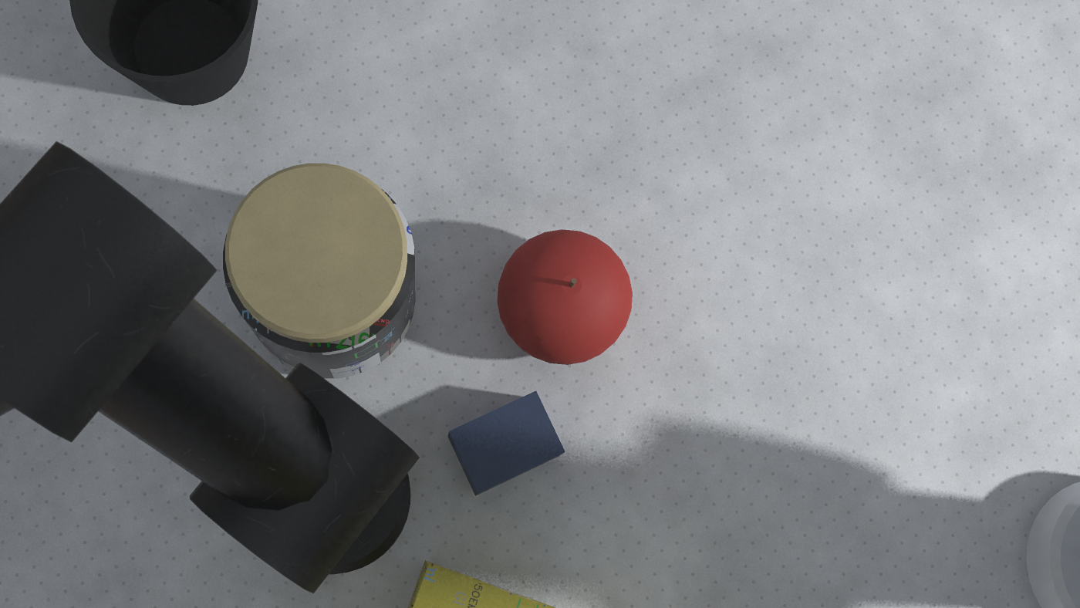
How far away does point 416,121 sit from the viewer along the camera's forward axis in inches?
29.19

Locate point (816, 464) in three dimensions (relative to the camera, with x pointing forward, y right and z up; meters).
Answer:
(0.727, 0.148, -0.085)

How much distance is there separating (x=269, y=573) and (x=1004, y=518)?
1.278ft

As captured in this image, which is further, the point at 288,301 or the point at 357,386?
the point at 357,386

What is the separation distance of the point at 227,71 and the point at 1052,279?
461mm

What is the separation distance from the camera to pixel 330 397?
0.493 metres

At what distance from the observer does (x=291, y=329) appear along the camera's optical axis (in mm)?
596

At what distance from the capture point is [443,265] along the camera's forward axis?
2.390 feet

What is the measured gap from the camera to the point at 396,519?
0.668m

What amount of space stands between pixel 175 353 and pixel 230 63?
0.999 ft

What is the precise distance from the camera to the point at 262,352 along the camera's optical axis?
2.334 feet

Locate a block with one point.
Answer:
(505,443)

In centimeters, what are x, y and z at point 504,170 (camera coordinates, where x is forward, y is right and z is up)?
(74.1, -1.9, 7.2)

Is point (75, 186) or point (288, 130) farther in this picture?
point (288, 130)

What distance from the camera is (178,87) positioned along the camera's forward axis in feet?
2.211

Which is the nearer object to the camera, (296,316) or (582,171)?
(296,316)

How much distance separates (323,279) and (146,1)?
0.227 meters

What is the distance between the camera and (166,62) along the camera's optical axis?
73.1 centimetres
